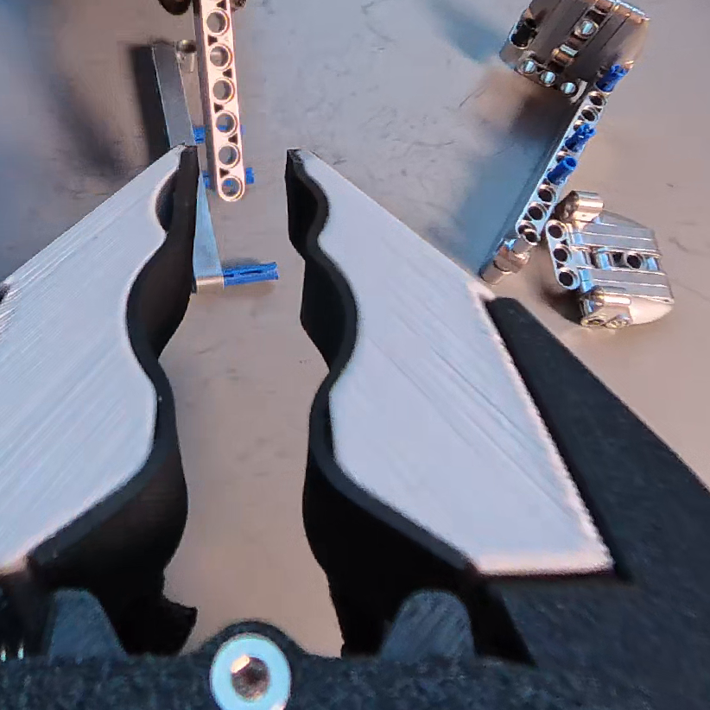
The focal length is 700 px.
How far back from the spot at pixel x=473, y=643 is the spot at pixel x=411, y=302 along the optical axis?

2.6 centimeters farther.

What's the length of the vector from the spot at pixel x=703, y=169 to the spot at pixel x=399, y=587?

It comes to 23.6 centimeters.

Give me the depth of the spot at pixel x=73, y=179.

It's 18.7 centimeters away.

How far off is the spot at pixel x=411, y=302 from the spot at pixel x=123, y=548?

4.9 centimeters or so.

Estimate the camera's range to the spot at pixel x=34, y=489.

6.9 centimeters.

